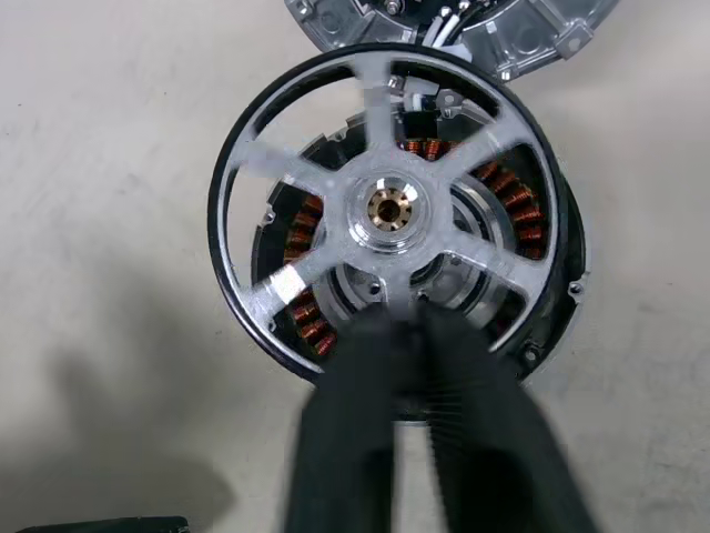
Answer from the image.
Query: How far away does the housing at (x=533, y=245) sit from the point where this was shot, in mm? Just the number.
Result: 112
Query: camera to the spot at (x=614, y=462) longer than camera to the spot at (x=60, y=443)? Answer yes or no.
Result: no
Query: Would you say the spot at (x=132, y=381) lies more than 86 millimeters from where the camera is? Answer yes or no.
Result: yes
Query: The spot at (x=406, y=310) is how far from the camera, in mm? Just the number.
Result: 88
